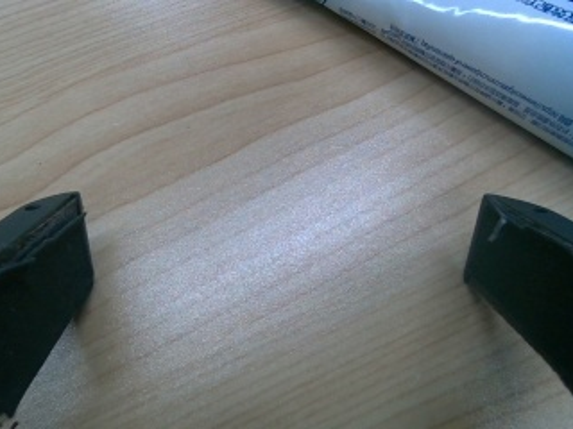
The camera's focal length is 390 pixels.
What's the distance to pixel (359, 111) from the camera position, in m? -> Roughly 0.121 meters
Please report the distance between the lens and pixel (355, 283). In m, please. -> Roughly 0.101 meters
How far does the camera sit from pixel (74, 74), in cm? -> Roughly 11.7 centimeters
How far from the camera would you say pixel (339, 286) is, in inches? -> Roughly 4.0 inches
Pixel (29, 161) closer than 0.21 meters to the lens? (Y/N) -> Y
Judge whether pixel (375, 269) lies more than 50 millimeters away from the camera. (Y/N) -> Y
